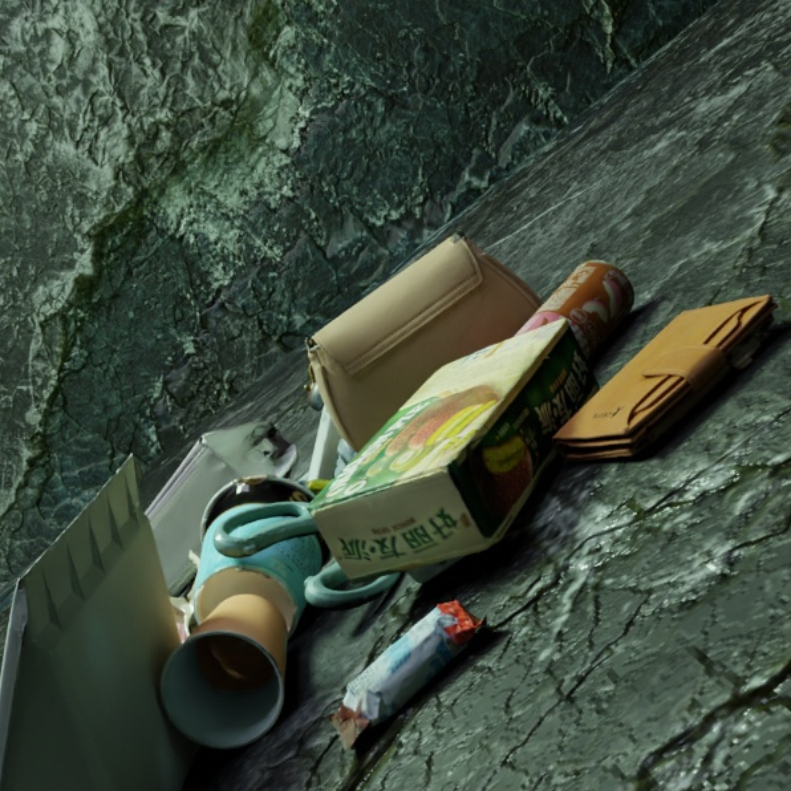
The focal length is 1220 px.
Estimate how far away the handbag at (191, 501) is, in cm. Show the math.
Edges: (294, 445), (167, 587)
Actual span ≈ 19.2 cm
Span in the image = √((294 - 167)² + (587 - 445)²) = 191 px
Depth = focal length · actual span / span in the image = 1220 · 19.2 / 191 = 122.6 cm
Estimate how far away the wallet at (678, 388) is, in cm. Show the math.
Edges: (573, 460), (765, 294)
Actual span ≈ 15.9 cm
Span in the image = √((765 - 573)² + (460 - 294)²) = 254 px
Depth = focal length · actual span / span in the image = 1220 · 15.9 / 254 = 76.4 cm
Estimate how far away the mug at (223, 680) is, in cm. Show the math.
Edges: (227, 597), (227, 749)
Actual span ≈ 10.2 cm
Span in the image = 749 - 597 = 152 px
Depth = focal length · actual span / span in the image = 1220 · 10.2 / 152 = 81.9 cm
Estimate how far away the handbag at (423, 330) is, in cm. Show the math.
Edges: (323, 403), (506, 266)
Actual span ≈ 19.8 cm
Span in the image = √((506 - 323)² + (403 - 266)²) = 229 px
Depth = focal length · actual span / span in the image = 1220 · 19.8 / 229 = 105.5 cm
